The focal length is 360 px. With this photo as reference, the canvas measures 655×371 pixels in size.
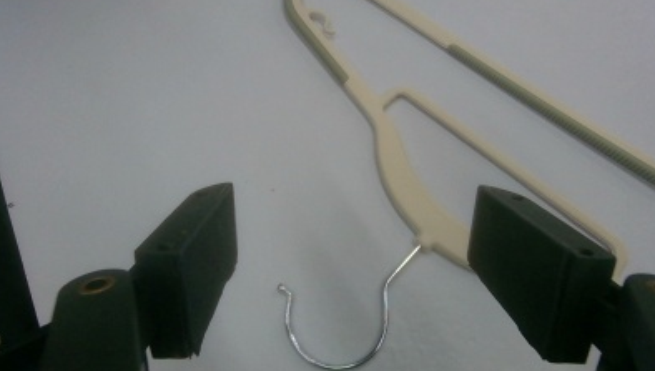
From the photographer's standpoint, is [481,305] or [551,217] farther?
[481,305]

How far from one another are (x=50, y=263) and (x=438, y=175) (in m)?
0.21

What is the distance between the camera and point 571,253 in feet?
0.23

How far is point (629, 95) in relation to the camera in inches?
9.26

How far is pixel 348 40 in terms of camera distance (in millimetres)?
250

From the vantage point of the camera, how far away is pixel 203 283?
7.6 centimetres

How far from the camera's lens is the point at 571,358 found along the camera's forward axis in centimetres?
7.4

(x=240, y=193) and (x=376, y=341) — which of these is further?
(x=240, y=193)

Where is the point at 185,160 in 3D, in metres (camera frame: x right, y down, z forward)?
(-0.081, -0.014, 0.204)

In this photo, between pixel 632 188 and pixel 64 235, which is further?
pixel 632 188

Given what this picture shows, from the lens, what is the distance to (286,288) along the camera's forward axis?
0.571 feet

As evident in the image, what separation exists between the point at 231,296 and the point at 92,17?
9.00 inches

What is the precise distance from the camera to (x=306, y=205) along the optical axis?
19.4cm

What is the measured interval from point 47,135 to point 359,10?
0.22 meters

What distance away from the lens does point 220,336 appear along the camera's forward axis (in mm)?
164

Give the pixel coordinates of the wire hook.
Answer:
(386, 313)

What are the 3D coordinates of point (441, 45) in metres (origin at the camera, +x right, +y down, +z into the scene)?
(0.079, -0.097, 0.250)

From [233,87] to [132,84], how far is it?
6.6 centimetres
